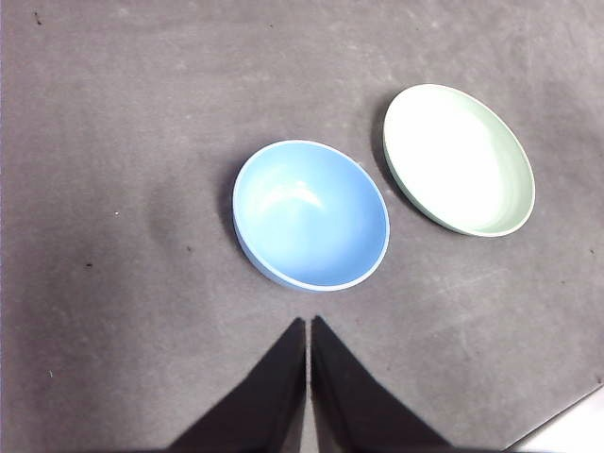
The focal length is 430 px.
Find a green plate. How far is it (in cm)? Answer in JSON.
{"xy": [458, 159], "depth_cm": 51.6}
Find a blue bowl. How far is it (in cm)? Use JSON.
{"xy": [310, 214], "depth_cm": 39.8}
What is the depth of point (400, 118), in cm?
49.7
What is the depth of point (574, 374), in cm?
44.6
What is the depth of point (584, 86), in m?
0.707
